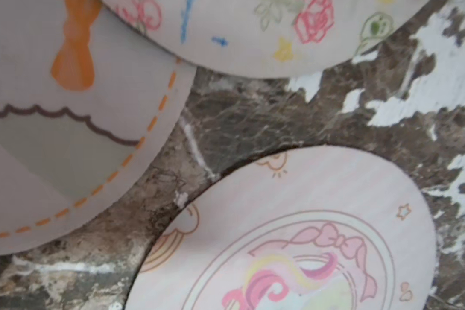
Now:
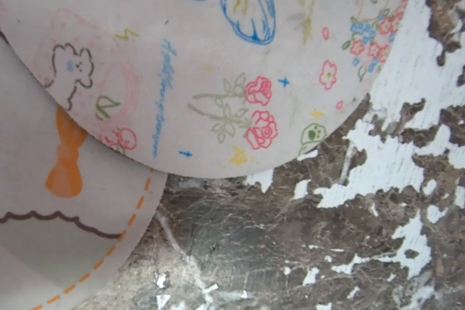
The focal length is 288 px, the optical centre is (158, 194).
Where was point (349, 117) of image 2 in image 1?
[422, 9]
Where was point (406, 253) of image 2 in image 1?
[460, 188]
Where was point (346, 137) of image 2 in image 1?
[415, 36]
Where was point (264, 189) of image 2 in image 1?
[308, 98]
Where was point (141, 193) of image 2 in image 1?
[164, 90]
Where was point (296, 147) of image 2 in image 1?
[353, 43]
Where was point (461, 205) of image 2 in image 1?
out of view
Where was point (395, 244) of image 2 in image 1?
[449, 176]
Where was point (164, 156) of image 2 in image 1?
[194, 42]
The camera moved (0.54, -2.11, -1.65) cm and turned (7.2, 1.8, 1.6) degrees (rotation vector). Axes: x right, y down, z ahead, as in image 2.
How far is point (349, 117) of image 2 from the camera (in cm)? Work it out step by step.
Same point in image 1: (422, 9)
Lens distortion: small, but non-square pixels can throw off triangulation
Depth ≈ 14.2 cm
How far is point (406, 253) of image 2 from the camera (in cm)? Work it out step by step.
Same point in image 1: (460, 188)
Lens distortion: small
With the camera's turn undone = (460, 188) rotated by (-7.2, -1.8, -1.6) degrees = (443, 216)
Shift in x = 443 - 406 = 37 px
Pixels from centre = 443 - 158 = 285 px
Depth = (focal length · move right - pixels from centre · move ahead) / shift = (288 · 0.54 - 285 · (-1.65)) / 37 = (155.52 - (-470.25)) / 37 = 625.77 / 37 = 16.9 cm
